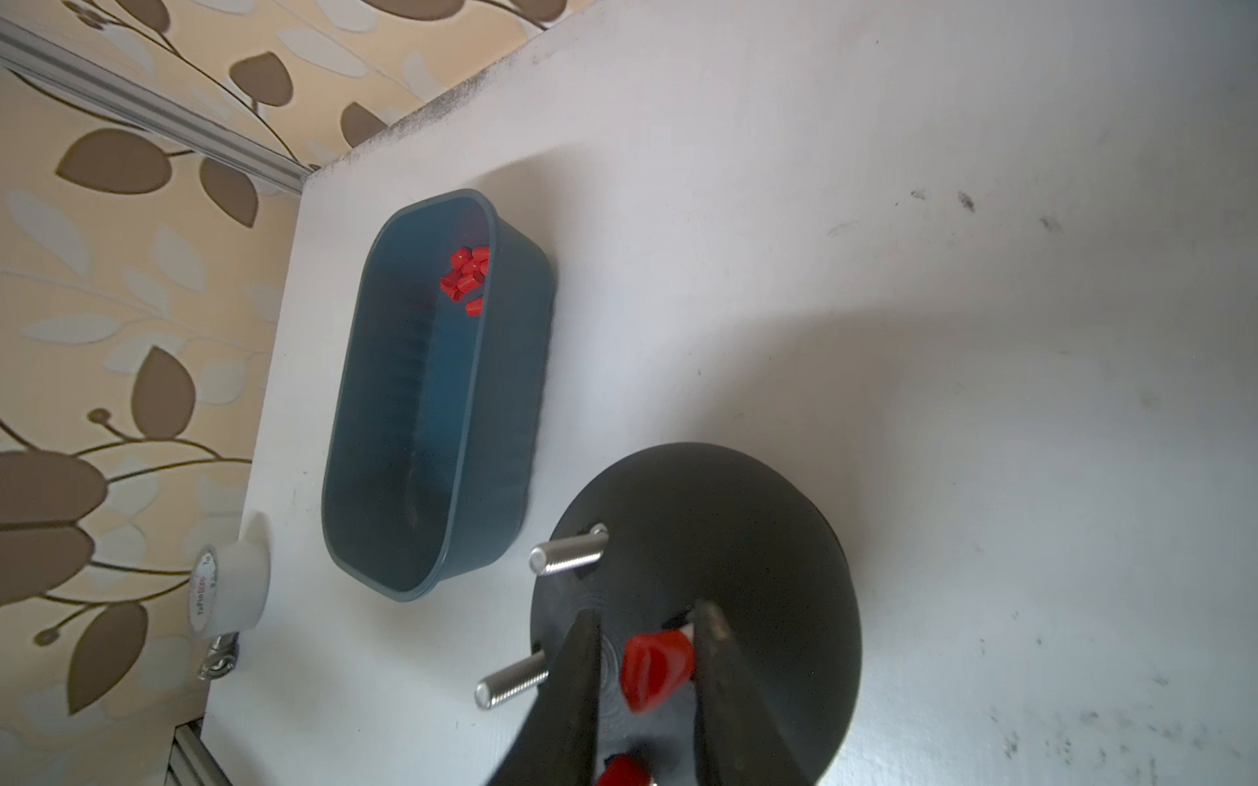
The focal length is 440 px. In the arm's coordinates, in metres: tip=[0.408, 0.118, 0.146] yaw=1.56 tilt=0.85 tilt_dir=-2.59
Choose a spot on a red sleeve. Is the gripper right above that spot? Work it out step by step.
Red sleeve: pixel (652, 666)
Where the gripper would land: (642, 636)
Gap right in the picture ≈ 0.005 m
Gap up in the picture ≈ -0.004 m
Picture right, in the arm's axes = (cos(yaw), sin(yaw)) = (cos(1.56), sin(1.56)) = (0.011, 1.000)
Picture up, in the arm's axes = (-sin(yaw), cos(yaw)) = (-1.000, 0.011)
Move = gap right * picture right + gap up * picture up = 0.005 * (0.011, 1.000) + (-0.004) * (-1.000, 0.011) = (0.004, 0.005) m
Target = tip + move = (0.408, 0.118) + (0.004, 0.005) = (0.412, 0.123) m
Distance to move = sqrt(0.004^2 + 0.005^2) = 0.006 m
Lined up (within 0.02 m)? 0.006 < 0.02, so yes
